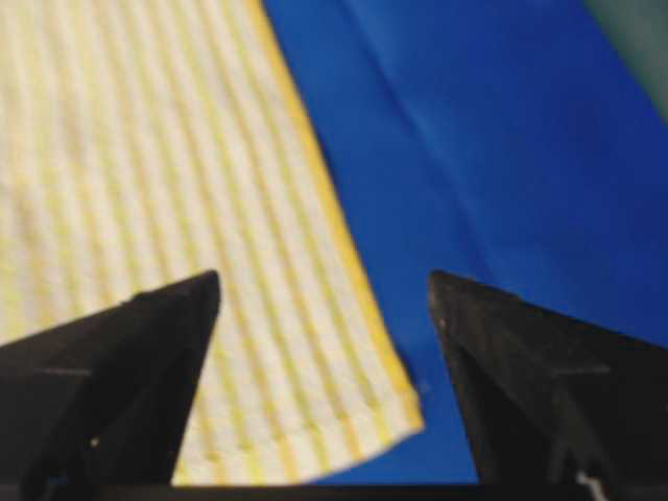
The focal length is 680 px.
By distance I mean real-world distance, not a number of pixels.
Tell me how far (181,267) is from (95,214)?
0.162 ft

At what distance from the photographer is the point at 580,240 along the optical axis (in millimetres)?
322

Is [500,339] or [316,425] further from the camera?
[316,425]

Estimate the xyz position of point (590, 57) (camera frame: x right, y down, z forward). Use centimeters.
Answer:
(14.4, -11.2, 37.5)

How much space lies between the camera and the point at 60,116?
13.38 inches

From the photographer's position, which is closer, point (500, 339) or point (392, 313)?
point (500, 339)

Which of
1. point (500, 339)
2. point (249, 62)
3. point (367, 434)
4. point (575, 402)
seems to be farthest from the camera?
point (249, 62)

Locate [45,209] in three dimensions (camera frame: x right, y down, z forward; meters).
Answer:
(-0.132, -0.024, 0.316)

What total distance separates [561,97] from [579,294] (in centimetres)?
11.6

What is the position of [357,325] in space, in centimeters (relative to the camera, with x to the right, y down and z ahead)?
(1.2, 2.9, 30.0)

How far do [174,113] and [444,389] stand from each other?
0.19 meters

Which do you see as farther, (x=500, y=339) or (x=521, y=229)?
(x=521, y=229)

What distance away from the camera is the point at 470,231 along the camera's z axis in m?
0.32

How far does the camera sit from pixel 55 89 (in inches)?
13.67

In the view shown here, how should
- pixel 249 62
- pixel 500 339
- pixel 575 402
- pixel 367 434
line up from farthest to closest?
1. pixel 249 62
2. pixel 367 434
3. pixel 500 339
4. pixel 575 402

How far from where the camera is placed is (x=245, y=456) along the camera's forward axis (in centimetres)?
27.4

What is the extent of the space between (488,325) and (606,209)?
0.797ft

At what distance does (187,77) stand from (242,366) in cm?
15.9

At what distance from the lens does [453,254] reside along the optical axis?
31.7cm

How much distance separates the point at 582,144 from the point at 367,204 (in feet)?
0.39

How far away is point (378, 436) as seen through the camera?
0.918 feet

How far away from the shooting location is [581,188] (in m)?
0.34

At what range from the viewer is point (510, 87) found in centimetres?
36.3
